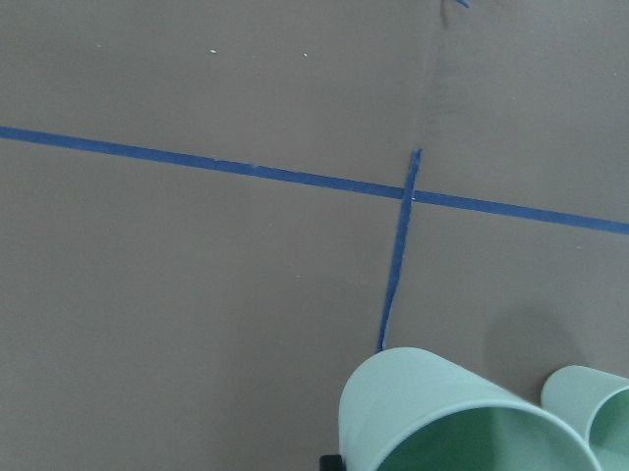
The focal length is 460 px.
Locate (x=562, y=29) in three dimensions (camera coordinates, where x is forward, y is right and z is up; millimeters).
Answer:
(391, 214, 179)

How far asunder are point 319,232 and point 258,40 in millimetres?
170

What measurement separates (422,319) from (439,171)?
12.9 cm

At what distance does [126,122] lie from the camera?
383mm

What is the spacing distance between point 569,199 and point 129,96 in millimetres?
387

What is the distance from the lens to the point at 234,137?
386 millimetres

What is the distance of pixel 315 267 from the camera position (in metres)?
0.391

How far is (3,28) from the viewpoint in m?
0.379

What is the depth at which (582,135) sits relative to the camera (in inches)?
15.55

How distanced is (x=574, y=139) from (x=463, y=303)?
17.2 centimetres

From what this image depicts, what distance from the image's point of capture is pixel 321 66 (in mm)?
387

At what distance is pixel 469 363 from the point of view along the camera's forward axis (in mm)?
398

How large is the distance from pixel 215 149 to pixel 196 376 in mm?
194

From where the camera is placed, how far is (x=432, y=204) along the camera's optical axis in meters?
0.393

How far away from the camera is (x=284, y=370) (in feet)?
1.286

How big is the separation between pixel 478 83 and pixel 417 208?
11.9cm

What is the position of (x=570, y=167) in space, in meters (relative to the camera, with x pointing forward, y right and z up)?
(0.396, 0.222, 0.061)

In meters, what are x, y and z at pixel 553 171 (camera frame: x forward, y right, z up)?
(0.395, 0.208, 0.058)
